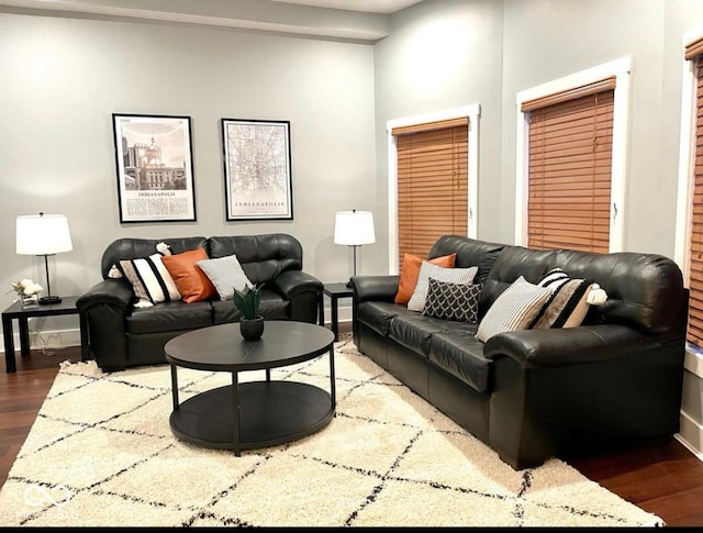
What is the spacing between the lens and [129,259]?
4.54 m

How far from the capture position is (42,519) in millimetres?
2160

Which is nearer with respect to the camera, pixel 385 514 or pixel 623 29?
pixel 385 514

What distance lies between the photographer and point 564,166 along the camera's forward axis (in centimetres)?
377

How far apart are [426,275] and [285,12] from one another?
286 cm

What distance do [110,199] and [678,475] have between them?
4.62 m

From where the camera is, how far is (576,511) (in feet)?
7.04

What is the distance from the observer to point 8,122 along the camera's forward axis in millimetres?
4590

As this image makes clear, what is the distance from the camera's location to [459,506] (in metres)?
2.20

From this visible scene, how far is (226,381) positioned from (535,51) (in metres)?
3.17

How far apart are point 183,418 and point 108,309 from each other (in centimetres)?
137

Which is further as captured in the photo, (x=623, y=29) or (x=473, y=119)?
(x=473, y=119)

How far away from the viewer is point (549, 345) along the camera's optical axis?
7.84ft

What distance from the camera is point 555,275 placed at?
3.00m

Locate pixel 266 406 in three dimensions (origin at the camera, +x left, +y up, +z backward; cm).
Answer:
(48, -79, -312)

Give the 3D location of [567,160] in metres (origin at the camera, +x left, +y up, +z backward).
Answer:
(-1.46, 0.72, -3.73)

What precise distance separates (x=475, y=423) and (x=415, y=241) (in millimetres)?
2780

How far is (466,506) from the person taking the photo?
7.21 ft

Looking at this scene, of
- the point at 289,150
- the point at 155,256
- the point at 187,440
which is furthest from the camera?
the point at 289,150

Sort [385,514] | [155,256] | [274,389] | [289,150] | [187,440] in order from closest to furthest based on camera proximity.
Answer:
[385,514] → [187,440] → [274,389] → [155,256] → [289,150]

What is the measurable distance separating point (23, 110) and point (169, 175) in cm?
126

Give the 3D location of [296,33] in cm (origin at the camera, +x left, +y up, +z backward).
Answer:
(54, 225, -532)

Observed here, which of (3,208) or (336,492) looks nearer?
(336,492)
